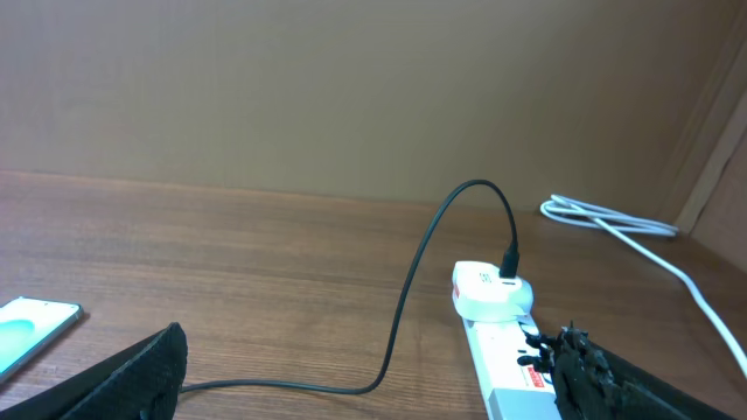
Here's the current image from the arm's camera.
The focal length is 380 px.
Where does the phone at (35, 320) sit laterally compared with the fingertips in centimetres? Return JSON. Positive means right.
Answer: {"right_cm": -28.6}
What depth would a depth sensor at the camera report for the phone at (35, 320) in centimetres? Return JSON.
Answer: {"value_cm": 31.9}
